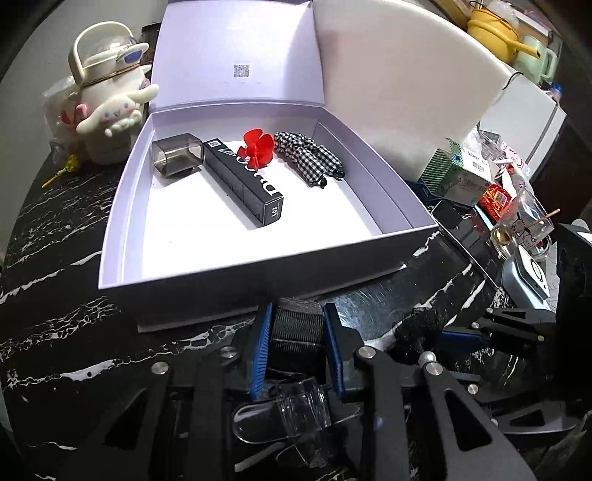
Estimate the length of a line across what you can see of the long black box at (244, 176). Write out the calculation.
Physical size ≈ 2.7 cm
Edges: (231, 190), (253, 169)
Size in the image = √((253 − 231)² + (190 − 169)²) = 30 px
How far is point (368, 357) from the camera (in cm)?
7.4
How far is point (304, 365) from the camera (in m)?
0.103
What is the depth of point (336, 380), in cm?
7.1
